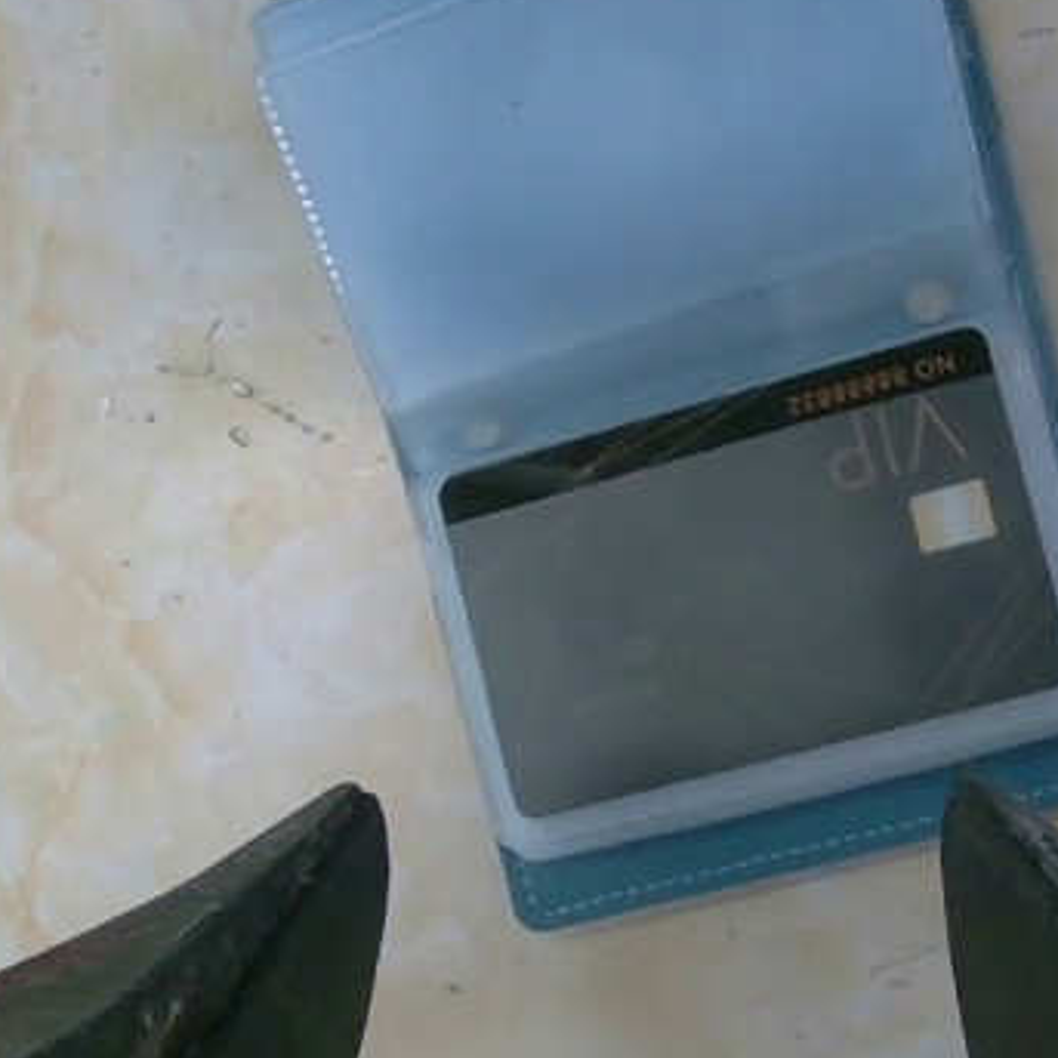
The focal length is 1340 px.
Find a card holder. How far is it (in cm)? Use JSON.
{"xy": [627, 103], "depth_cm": 19.3}
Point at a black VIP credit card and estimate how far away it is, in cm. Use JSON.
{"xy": [757, 575], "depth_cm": 19.8}
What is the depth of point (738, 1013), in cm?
21.9
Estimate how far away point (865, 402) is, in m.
0.195
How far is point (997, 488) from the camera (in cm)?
19.3
